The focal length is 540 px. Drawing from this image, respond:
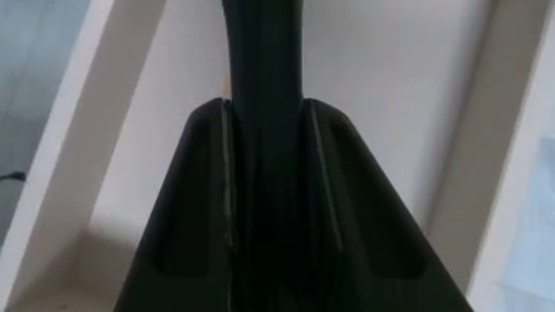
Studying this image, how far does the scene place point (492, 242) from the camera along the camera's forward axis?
1.380ft

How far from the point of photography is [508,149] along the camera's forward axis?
16.80 inches

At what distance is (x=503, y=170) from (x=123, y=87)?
341 millimetres

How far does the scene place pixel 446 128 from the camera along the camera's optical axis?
1.829ft

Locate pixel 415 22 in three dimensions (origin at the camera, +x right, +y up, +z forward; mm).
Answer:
(138, 136, 548)

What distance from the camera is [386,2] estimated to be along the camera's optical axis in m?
0.538

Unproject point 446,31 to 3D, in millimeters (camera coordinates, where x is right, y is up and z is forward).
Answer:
(169, 125, 549)

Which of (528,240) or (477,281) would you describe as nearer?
(477,281)

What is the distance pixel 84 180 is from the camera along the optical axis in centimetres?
48.6

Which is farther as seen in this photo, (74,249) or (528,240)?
(528,240)

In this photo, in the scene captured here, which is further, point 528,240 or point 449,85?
point 528,240

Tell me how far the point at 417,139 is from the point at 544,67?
0.156 meters

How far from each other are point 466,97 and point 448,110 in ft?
0.073

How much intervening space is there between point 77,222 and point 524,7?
44.7cm

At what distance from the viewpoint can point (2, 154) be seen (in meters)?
0.933

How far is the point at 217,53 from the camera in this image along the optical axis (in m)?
0.556

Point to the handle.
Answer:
(263, 82)

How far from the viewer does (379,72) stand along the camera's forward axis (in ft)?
1.834
